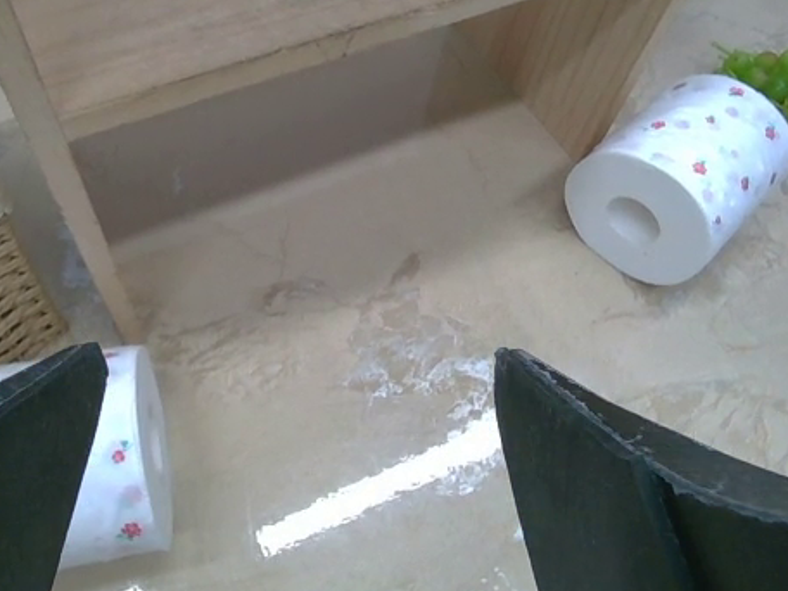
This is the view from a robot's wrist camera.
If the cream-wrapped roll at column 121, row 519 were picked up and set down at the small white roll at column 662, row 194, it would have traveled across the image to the right.
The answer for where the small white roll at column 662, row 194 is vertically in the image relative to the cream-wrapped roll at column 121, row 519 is up.
